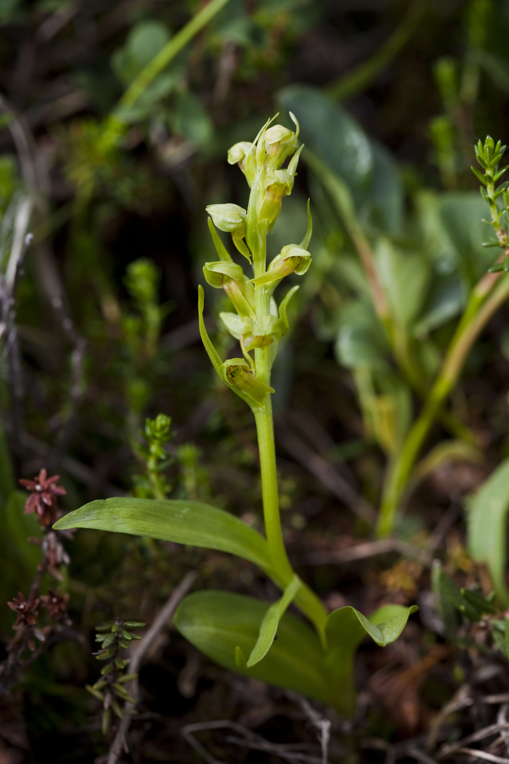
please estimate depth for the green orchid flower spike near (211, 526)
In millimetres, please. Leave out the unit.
169
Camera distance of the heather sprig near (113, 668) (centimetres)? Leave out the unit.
16.9
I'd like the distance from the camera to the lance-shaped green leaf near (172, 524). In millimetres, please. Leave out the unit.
165
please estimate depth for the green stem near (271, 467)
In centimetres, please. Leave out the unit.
17.0
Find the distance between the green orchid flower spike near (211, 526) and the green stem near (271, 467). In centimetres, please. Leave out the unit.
1.7
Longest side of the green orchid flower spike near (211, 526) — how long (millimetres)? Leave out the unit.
105
